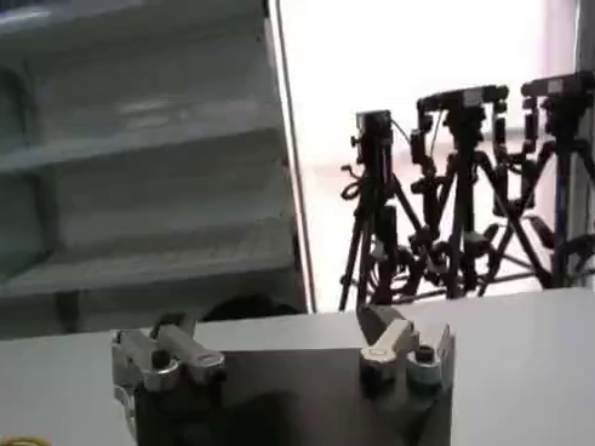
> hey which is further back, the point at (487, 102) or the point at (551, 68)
the point at (551, 68)
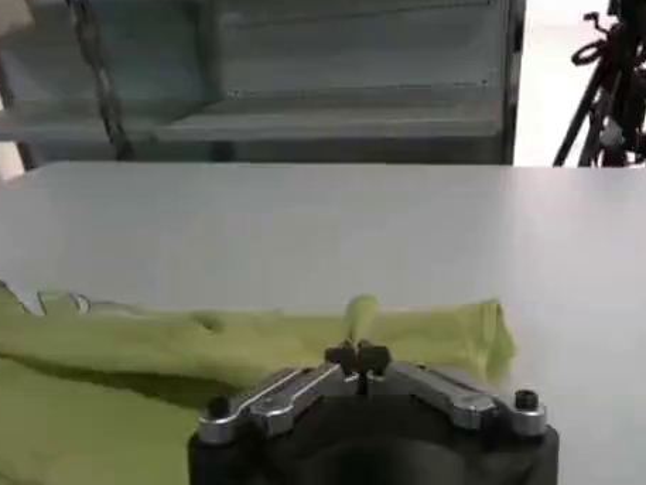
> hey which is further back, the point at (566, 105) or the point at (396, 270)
the point at (566, 105)
